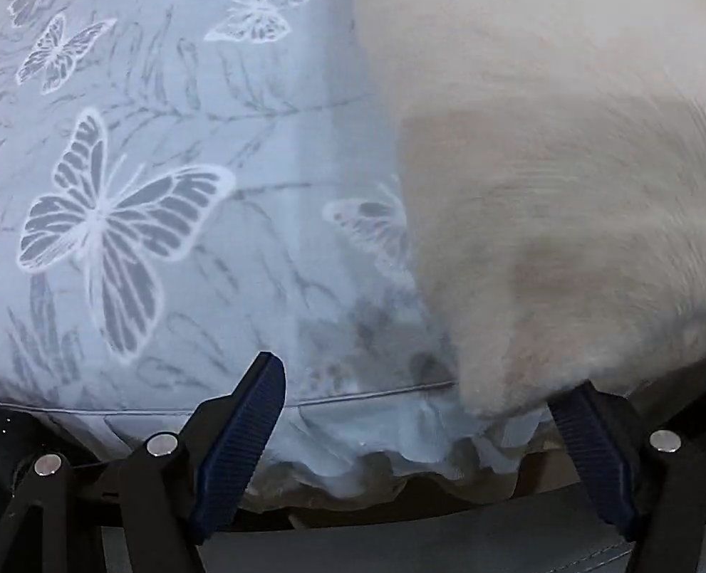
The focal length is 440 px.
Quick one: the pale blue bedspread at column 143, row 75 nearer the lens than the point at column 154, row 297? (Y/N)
N.
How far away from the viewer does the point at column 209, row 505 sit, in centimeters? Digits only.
7.1
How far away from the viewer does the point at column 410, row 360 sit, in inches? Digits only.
7.2
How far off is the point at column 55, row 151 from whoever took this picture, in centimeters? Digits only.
23.4
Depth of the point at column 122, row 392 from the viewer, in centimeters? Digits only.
19.9
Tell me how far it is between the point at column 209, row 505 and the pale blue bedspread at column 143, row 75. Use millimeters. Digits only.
265
